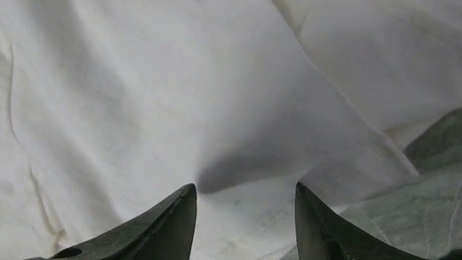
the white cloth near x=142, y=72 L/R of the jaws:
Left.
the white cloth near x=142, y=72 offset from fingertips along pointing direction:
4.1 centimetres.
